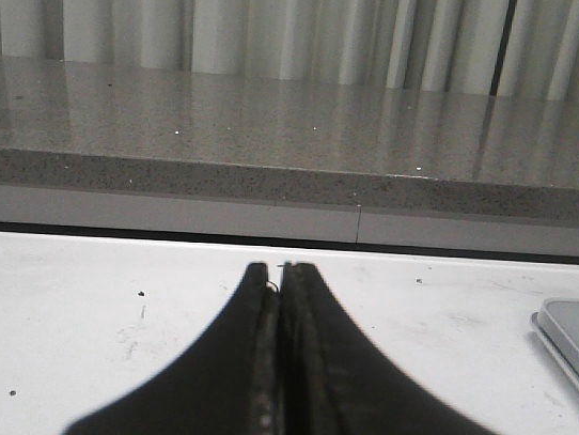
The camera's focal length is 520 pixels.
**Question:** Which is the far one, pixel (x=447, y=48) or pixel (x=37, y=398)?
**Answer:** Pixel (x=447, y=48).

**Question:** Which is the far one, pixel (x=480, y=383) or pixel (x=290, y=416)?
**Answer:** Pixel (x=480, y=383).

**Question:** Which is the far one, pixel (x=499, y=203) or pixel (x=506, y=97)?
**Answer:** Pixel (x=506, y=97).

